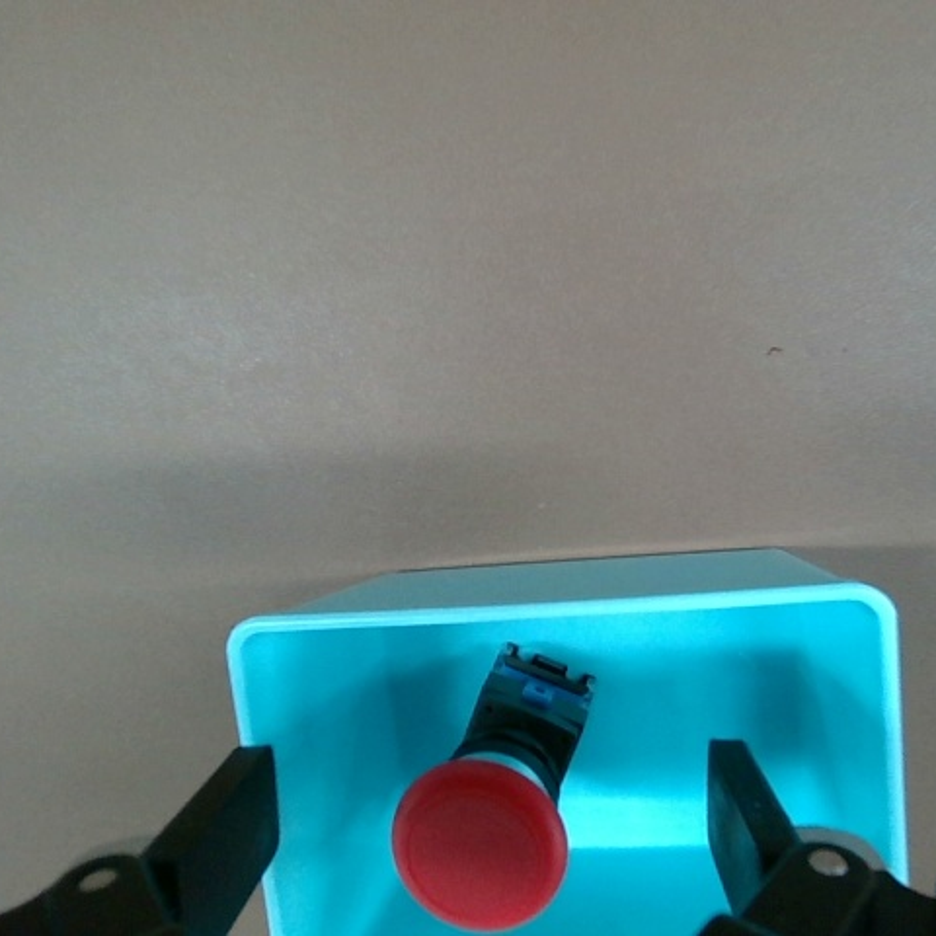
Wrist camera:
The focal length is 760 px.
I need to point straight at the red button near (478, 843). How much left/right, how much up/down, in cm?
0.3cm to the left; 1.3cm down

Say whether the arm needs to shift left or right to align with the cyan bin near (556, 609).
Right

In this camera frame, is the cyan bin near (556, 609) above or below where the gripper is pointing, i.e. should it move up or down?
Up

